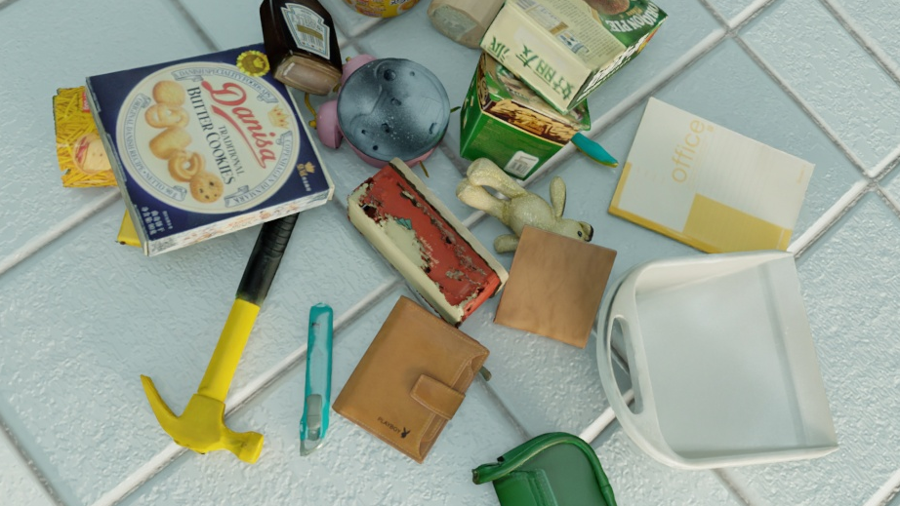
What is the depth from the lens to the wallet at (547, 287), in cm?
91.6
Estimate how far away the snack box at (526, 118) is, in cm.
92.9
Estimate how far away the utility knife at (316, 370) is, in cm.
88.6
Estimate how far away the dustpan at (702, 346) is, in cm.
88.4
